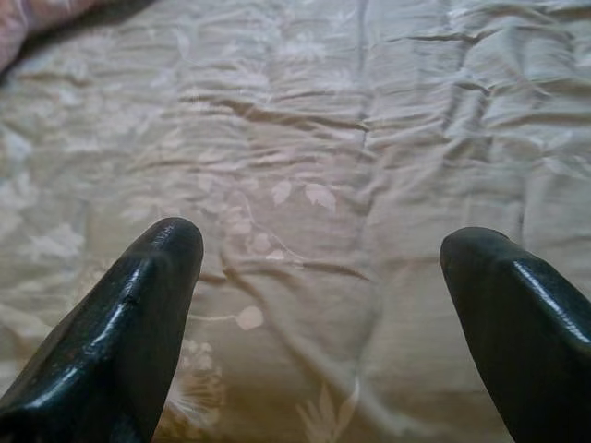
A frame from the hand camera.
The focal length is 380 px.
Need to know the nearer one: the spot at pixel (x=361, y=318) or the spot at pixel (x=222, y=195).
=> spot at pixel (x=361, y=318)
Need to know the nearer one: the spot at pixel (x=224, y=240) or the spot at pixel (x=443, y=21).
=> spot at pixel (x=224, y=240)
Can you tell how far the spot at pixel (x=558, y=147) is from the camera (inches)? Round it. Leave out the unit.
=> 15
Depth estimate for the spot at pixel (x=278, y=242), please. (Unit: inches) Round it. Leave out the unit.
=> 14
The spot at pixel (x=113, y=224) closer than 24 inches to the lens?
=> yes
